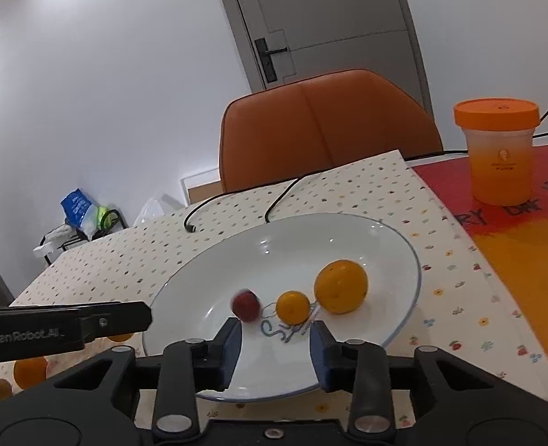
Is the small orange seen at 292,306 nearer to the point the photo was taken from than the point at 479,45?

Yes.

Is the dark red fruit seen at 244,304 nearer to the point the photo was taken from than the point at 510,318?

No.

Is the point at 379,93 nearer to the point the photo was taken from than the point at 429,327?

No.

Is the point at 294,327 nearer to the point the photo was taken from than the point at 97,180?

Yes.

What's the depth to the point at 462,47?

102.1 cm.

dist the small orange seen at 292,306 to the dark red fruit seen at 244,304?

4.2 cm.

